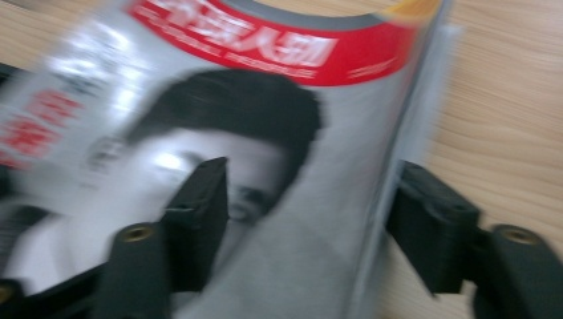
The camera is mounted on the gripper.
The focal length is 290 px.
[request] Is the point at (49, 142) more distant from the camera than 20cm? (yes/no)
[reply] No.
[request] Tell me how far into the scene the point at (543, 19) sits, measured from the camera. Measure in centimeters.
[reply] About 17.6cm.
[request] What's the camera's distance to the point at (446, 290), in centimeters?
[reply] About 7.0cm.
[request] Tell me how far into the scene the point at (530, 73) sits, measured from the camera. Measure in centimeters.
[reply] About 15.6cm.
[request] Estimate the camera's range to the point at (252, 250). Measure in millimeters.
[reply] About 99mm.
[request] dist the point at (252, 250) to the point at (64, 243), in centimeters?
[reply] About 7.5cm.
